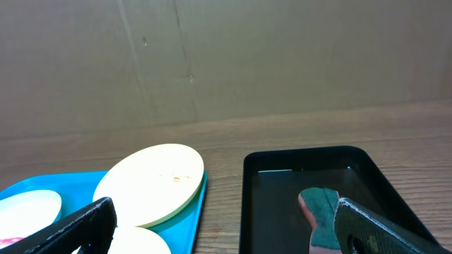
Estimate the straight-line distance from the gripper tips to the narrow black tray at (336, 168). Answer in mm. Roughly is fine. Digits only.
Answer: 339
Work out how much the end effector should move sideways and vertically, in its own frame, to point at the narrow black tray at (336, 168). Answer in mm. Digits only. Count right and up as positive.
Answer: (184, -148)
